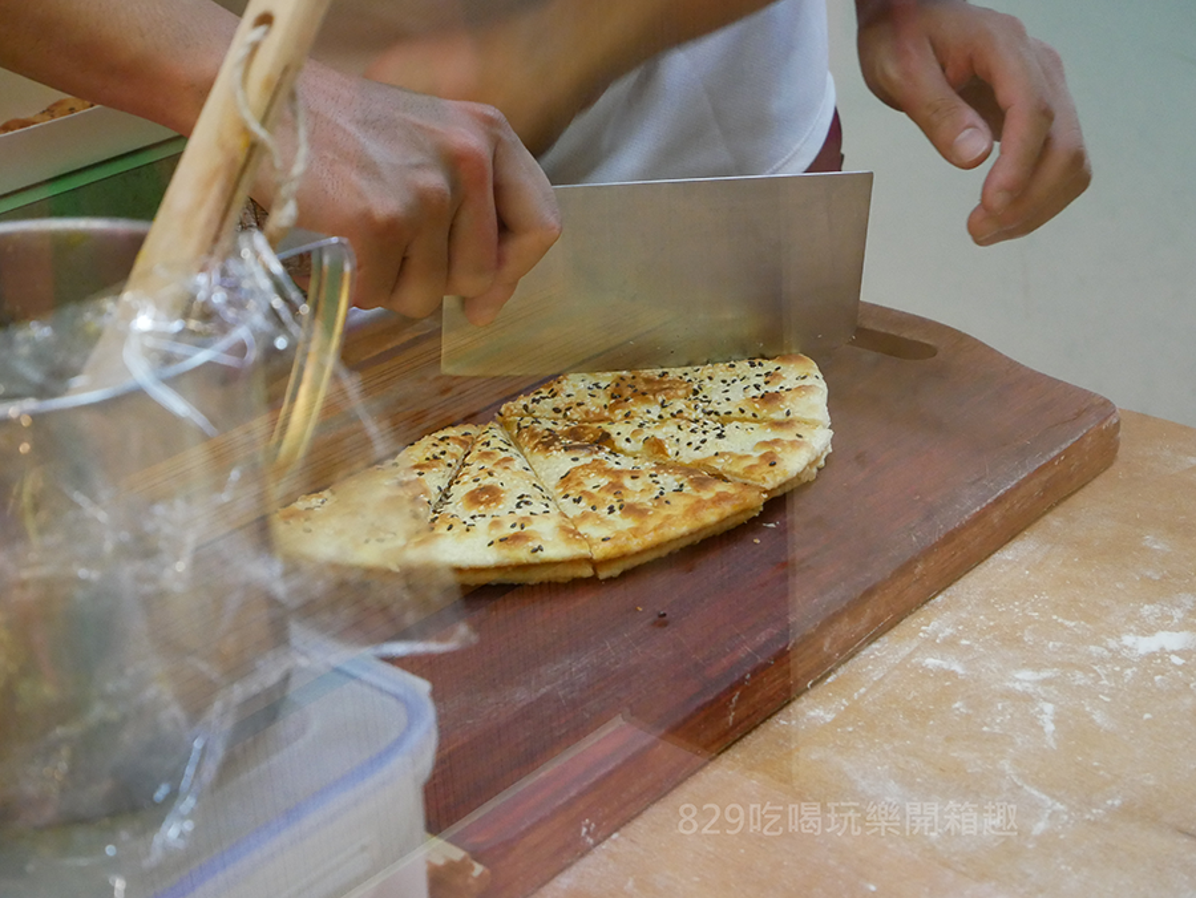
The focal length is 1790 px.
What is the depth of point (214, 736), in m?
0.731
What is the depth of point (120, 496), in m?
0.679
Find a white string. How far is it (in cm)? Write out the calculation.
Position in the image: (270, 144)
Opposite edges: (251, 32), (291, 226)
Size in pixels = sqrt((291 - 251)^2 + (226 - 32)^2) = 198 px
Real size: about 8.0 cm
Distance = focal length * real size / size in pixels = 1790 * 8.0 / 198 = 72.3 cm
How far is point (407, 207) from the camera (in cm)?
80.7
